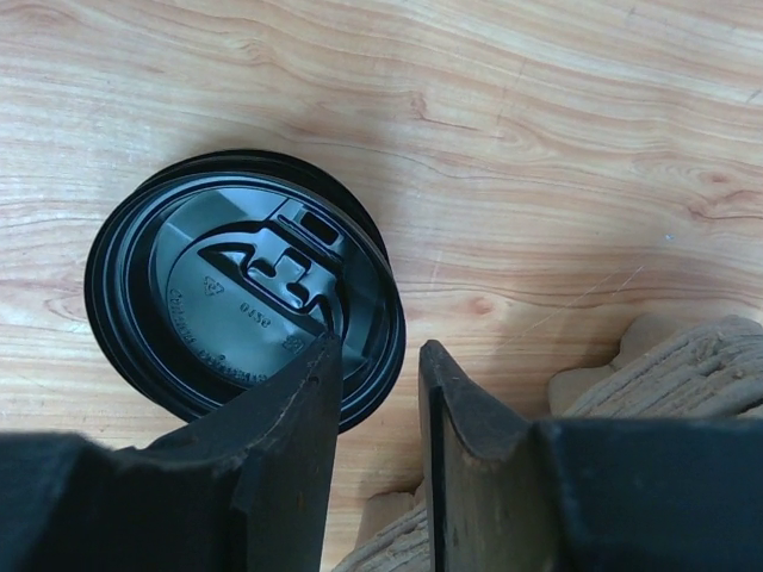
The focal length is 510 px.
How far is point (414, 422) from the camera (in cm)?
23.2
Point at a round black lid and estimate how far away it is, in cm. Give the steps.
Pixel: (241, 267)
Opposite edges: (86, 276), (398, 297)
Apparent size = sqrt((398 - 86)^2 + (297 - 276)^2) = 313 px
Actual size: about 9.1 cm
Distance = focal length * actual size / apparent size = 510 * 9.1 / 313 = 14.8 cm
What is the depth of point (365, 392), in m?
0.171
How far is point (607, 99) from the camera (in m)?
0.181
